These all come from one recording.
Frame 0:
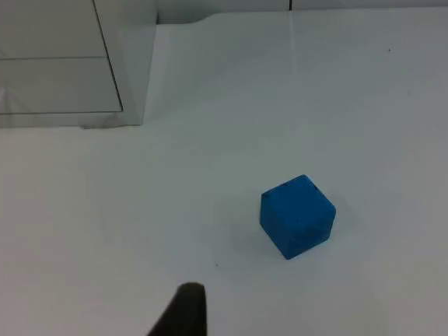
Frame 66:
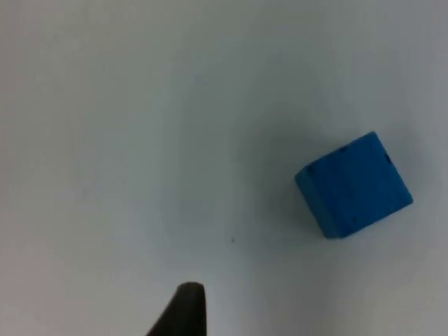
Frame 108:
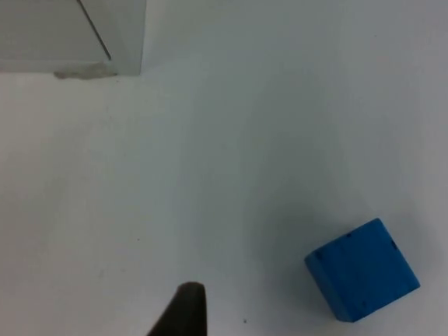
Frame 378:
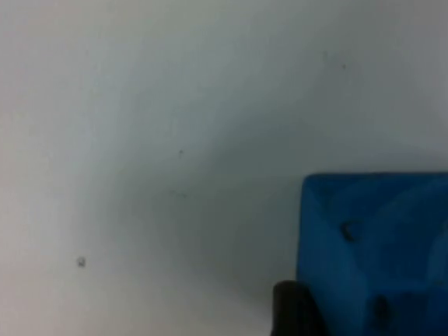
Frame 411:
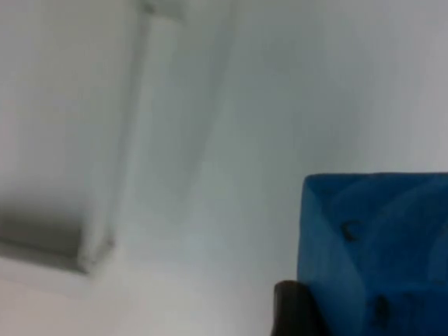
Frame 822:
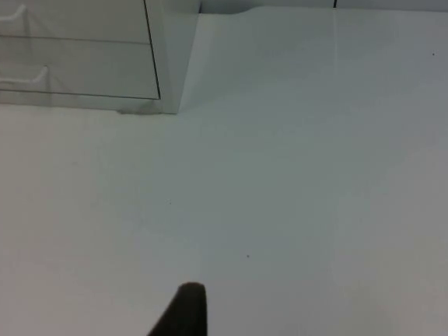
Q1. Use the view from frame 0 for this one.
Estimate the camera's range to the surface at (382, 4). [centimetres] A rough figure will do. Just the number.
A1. 72

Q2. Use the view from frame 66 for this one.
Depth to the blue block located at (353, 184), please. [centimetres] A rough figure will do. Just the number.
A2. 29

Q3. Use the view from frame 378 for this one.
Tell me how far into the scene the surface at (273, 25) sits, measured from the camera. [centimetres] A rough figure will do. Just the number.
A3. 11

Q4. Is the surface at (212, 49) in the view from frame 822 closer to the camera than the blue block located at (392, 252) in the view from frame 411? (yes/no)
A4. no

